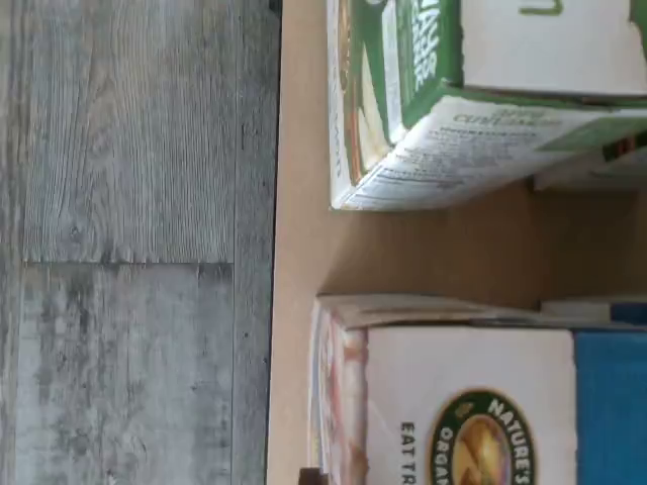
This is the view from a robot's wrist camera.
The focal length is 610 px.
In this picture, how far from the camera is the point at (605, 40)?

Approx. 5.1 inches

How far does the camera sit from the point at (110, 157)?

Approx. 15.6 inches

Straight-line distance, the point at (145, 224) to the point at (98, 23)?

Approx. 5.4 inches

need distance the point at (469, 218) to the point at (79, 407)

Approx. 10.4 inches

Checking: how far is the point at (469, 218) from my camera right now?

Approx. 13.0 inches

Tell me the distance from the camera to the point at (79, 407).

Approx. 15.1 inches

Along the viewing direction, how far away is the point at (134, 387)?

Approx. 15.3 inches

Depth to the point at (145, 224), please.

Approx. 15.6 inches

